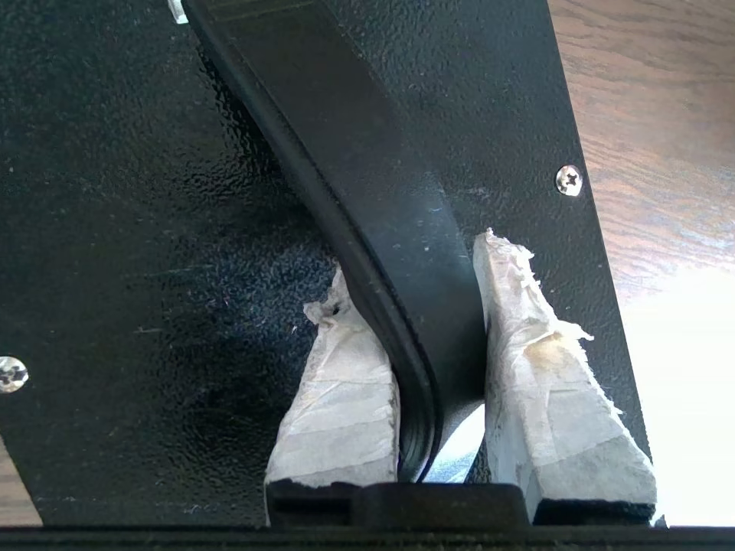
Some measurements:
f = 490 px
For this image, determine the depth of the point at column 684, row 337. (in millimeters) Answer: Close to 525 mm.
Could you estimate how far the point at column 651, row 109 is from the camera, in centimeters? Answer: Depth: 47.3 cm.
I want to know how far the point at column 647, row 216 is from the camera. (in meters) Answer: The camera is 0.494 m from the point at column 647, row 216.
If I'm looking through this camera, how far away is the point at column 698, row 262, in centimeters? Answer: The depth is 51.6 cm.
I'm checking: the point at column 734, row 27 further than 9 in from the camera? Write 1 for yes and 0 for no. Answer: 1
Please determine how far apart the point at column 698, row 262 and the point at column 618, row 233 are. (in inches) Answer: Looks like 4.4 in.
